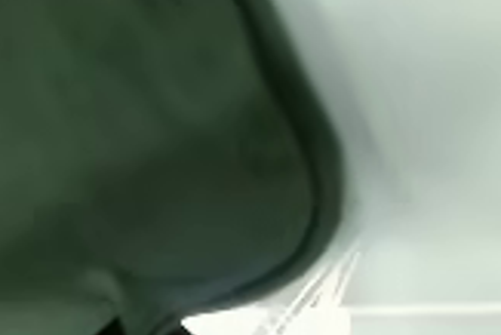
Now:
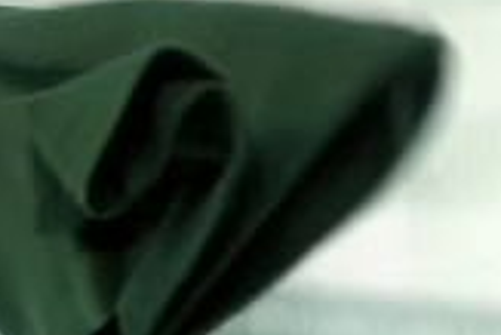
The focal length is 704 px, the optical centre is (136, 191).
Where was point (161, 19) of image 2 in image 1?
out of view
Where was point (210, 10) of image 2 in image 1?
out of view
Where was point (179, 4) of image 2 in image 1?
out of view
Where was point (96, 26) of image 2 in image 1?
out of view
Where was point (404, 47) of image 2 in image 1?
out of view
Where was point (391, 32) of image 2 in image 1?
out of view
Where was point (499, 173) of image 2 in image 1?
out of view
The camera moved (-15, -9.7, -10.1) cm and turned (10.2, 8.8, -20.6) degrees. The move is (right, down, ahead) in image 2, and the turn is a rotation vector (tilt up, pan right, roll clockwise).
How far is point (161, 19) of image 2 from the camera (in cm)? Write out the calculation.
Match in image 1: out of view, so can't triangulate
Depth by eye ≈ 33.8 cm
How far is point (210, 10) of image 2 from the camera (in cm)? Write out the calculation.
Match in image 1: out of view, so can't triangulate
Depth by eye ≈ 32.6 cm
